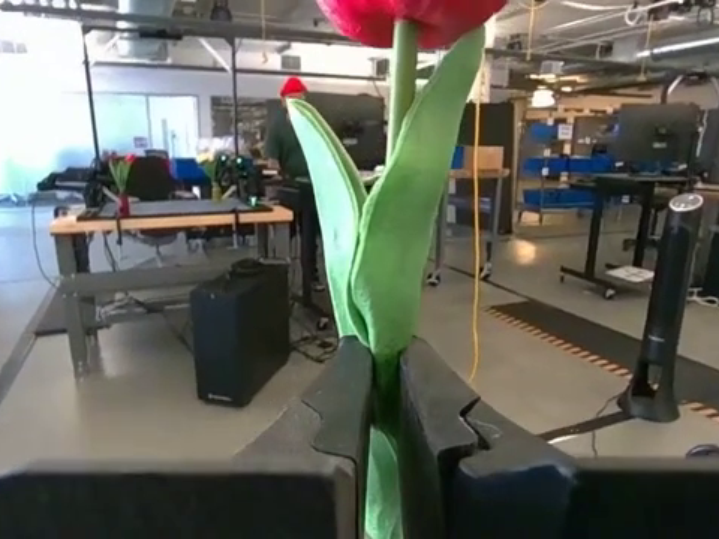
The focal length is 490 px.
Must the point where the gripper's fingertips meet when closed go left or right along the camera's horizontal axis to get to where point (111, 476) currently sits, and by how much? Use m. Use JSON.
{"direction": "left", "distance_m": 0.021}

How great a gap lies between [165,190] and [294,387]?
1.495m

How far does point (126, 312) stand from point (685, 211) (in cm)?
301.0

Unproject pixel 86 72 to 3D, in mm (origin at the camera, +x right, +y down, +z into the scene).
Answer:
(-2776, -2000, 4735)

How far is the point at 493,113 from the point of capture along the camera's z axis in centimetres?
458.2

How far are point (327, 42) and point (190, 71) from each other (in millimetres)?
1430

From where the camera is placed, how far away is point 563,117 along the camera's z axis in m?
5.492

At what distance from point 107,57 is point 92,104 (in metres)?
0.499

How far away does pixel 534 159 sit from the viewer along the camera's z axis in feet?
18.028

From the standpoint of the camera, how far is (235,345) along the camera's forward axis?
2.177 meters

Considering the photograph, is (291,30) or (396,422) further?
(291,30)

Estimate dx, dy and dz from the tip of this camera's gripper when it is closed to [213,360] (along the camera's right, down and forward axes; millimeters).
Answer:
(-690, 404, 2119)

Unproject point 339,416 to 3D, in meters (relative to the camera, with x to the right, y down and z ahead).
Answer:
(-0.003, 0.021, 0.068)

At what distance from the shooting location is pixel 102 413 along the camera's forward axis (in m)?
2.167

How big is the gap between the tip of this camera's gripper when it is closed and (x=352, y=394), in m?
0.034

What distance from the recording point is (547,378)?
265.9 centimetres

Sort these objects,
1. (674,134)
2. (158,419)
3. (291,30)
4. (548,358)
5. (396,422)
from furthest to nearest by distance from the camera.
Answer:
(291,30)
(674,134)
(548,358)
(158,419)
(396,422)

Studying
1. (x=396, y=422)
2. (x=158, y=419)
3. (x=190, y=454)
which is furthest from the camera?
(x=158, y=419)

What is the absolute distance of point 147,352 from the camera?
2799 mm

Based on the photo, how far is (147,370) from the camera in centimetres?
258.8

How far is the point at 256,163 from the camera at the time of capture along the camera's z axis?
3.165 m

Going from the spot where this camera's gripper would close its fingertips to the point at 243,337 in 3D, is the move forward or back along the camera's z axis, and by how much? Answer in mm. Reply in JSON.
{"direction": "forward", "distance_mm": 2095}

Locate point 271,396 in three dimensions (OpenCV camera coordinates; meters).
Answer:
(-0.436, 0.625, 2.367)

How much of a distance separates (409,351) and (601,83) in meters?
6.351

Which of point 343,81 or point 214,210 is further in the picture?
point 343,81

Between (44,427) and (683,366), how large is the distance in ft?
10.861

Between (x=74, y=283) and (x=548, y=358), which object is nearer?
(x=74, y=283)
